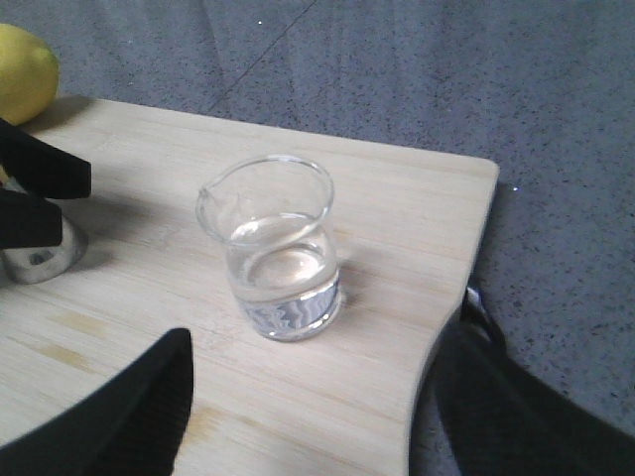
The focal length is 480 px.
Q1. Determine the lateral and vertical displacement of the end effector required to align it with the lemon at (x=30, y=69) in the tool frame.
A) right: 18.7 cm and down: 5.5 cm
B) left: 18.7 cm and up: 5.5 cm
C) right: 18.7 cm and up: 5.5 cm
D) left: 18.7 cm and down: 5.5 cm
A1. B

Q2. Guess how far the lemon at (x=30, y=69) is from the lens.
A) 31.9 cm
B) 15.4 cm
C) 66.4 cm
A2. A

